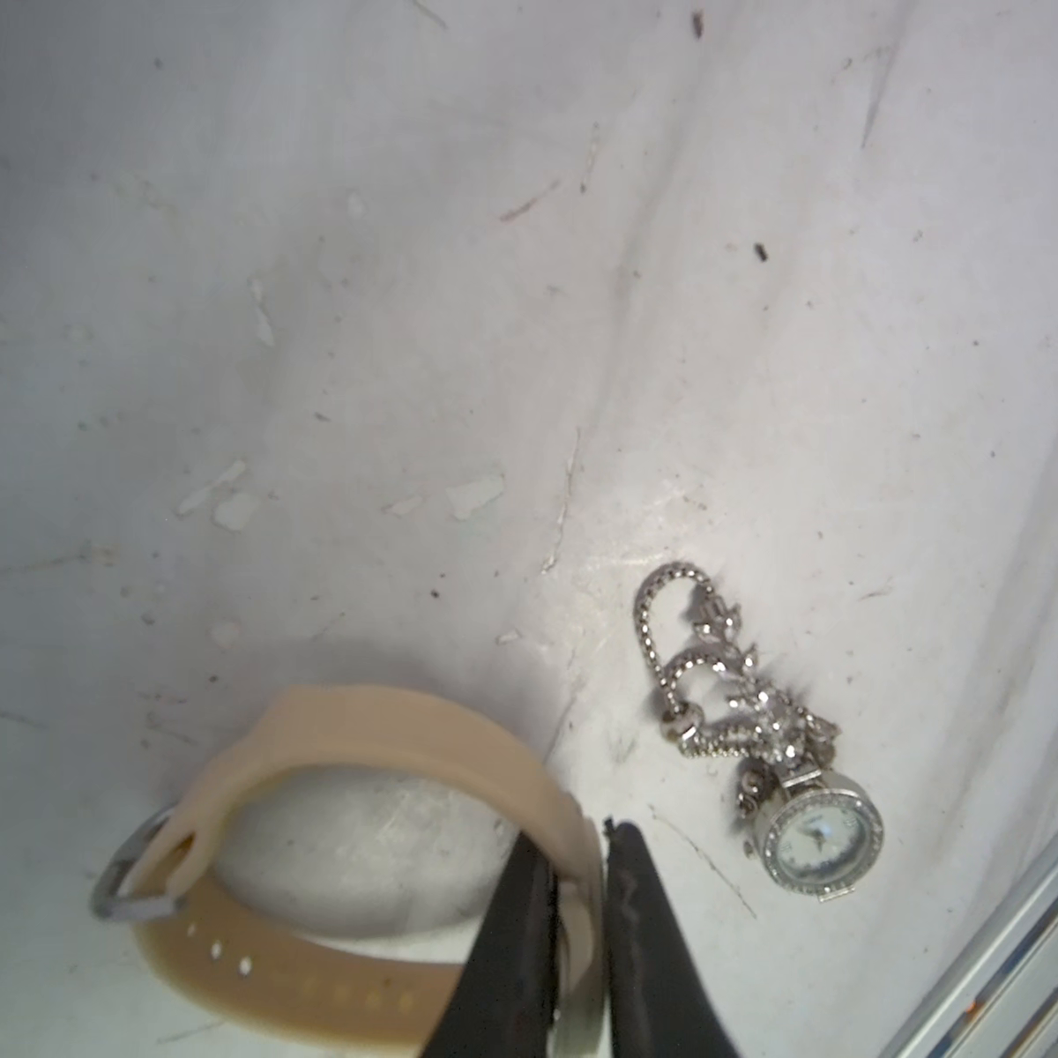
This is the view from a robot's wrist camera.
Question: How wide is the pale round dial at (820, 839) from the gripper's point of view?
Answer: 2.0 cm

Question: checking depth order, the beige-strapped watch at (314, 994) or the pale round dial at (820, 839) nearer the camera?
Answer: the beige-strapped watch

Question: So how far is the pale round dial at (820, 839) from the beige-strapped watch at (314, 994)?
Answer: 10.1 cm

